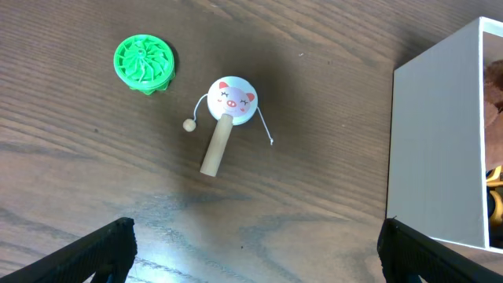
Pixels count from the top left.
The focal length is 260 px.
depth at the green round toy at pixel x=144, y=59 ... 22.6 centimetres
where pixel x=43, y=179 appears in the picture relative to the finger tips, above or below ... Above
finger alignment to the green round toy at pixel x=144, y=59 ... 9.7 centimetres to the left, 3.9 centimetres up
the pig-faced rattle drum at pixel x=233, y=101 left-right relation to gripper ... Left
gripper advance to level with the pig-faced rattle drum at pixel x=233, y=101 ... 17.2 centimetres
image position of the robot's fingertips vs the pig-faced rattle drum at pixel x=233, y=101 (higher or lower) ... Lower
